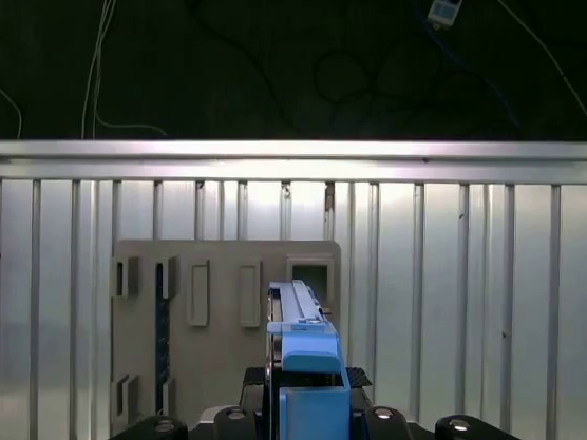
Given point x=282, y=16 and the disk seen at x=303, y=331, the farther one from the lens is point x=282, y=16.
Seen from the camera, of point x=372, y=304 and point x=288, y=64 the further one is point x=288, y=64.
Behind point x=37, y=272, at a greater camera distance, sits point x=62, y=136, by 862 mm.
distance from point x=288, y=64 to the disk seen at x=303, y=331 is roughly 1195 mm
